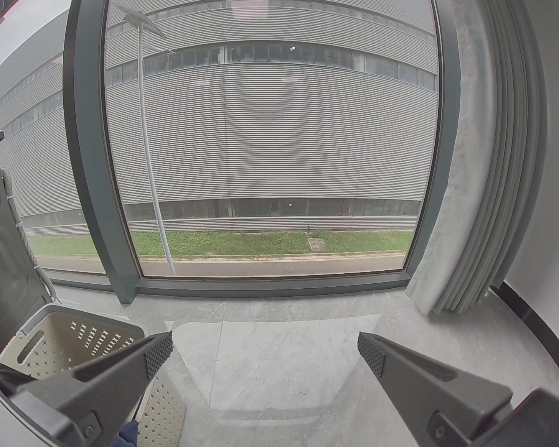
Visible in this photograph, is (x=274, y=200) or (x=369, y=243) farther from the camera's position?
(x=369, y=243)

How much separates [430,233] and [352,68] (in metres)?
0.806

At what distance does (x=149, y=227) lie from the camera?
785 mm

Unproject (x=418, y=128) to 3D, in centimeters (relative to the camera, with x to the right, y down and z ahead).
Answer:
(61.4, -42.0, 74.3)

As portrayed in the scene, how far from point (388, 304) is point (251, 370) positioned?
0.687m

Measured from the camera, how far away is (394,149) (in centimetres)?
77.4

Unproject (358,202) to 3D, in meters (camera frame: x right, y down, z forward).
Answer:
(0.348, -0.093, 0.852)

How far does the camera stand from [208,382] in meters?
0.494

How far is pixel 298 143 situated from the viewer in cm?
73.0

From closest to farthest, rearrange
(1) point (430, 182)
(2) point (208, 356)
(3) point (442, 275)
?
1. (2) point (208, 356)
2. (3) point (442, 275)
3. (1) point (430, 182)

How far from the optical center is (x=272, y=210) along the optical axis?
2.703 feet

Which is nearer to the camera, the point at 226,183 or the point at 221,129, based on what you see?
the point at 221,129

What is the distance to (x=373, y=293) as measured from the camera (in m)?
0.924

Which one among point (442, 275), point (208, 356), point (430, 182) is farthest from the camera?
point (430, 182)

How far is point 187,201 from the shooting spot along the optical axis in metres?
0.763

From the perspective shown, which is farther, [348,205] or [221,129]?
[348,205]

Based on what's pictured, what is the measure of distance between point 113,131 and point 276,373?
1093mm

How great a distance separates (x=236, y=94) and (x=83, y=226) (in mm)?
949

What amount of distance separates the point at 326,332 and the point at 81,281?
129.6 centimetres

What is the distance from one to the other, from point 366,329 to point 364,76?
0.992m

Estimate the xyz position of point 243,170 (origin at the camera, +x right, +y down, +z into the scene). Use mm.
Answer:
(-134, -204, 747)

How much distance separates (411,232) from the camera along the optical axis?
948mm

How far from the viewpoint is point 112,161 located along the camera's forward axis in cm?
64.9
